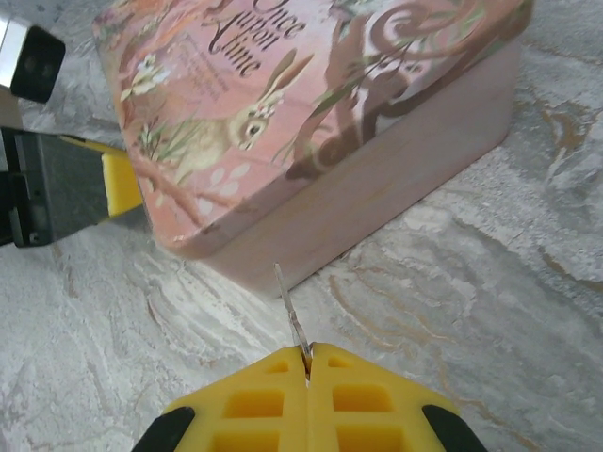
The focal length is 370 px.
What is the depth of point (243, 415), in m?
0.074
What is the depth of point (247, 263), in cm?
17.1
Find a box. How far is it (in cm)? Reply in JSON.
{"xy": [283, 104], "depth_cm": 15.6}
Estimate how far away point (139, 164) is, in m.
0.174
